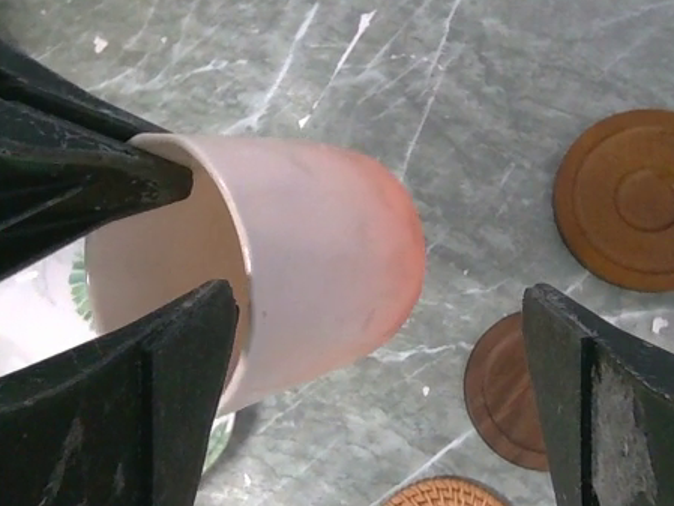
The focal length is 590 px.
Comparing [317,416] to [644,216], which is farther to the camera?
[317,416]

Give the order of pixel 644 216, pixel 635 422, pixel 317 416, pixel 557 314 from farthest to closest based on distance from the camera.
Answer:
pixel 317 416
pixel 644 216
pixel 557 314
pixel 635 422

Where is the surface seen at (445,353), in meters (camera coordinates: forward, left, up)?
(0.355, -0.065, -0.060)

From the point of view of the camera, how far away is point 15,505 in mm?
71

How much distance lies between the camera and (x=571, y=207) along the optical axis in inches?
13.32

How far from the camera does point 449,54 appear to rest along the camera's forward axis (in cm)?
38.5

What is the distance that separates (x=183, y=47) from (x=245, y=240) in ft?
1.101

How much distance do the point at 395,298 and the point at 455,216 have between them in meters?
0.180

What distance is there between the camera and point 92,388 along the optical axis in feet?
0.288

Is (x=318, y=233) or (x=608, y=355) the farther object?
(x=318, y=233)

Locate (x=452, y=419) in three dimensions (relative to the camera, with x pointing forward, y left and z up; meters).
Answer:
(0.348, -0.068, -0.098)

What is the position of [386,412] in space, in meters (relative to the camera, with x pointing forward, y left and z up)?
(0.359, -0.030, -0.095)

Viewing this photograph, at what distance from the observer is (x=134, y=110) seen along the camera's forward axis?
17.41 inches

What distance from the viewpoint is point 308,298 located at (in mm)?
168

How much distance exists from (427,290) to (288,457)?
0.432 ft

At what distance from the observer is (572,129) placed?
355 millimetres

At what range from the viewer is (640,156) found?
33.2 cm

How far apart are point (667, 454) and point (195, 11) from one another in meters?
0.452

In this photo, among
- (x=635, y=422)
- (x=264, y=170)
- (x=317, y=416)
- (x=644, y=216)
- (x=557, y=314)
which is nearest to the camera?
(x=635, y=422)

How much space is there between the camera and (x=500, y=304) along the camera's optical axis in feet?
1.150

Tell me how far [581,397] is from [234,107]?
1.198 feet

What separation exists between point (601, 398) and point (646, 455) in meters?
0.017

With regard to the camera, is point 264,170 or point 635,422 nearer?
point 635,422
